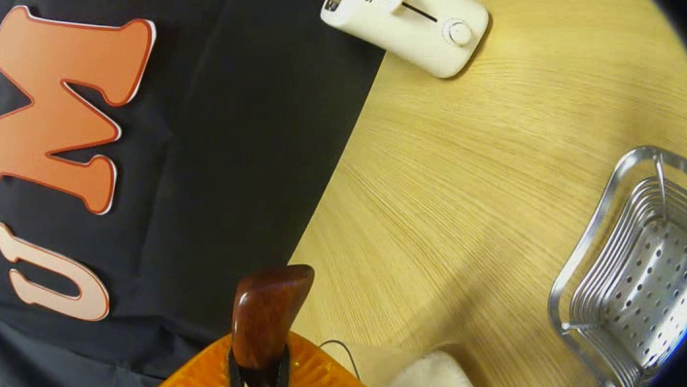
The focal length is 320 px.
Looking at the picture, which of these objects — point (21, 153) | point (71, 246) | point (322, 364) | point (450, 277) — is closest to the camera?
point (322, 364)

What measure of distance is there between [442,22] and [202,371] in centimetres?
37.7

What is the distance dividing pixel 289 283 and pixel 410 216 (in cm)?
27.2

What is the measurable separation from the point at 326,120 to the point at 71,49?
1.471 ft

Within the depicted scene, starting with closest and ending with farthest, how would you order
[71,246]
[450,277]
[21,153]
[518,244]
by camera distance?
[518,244] < [450,277] < [21,153] < [71,246]

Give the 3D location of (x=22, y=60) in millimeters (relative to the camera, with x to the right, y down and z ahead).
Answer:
(-484, -260, 244)

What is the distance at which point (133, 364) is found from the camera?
65.0cm

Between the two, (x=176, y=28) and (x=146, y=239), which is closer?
(x=176, y=28)

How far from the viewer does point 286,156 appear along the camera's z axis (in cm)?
51.7

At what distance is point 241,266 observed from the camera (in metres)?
0.58

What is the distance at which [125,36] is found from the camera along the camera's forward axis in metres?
0.31

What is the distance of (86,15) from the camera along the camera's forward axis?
0.27 metres

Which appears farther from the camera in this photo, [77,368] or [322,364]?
[77,368]

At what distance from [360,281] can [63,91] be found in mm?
549

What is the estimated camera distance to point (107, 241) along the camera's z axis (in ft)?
1.47

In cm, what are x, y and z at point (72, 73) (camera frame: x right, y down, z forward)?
(-39.0, -21.8, 29.9)

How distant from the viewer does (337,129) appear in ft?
1.76

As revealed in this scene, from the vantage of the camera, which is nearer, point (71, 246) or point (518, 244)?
point (518, 244)

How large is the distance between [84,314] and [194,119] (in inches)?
24.78

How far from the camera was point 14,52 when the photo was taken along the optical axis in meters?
0.23

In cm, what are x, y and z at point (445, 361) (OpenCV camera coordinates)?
(8.9, 14.1, 19.9)

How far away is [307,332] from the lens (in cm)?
46.7

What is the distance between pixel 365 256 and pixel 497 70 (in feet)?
1.00
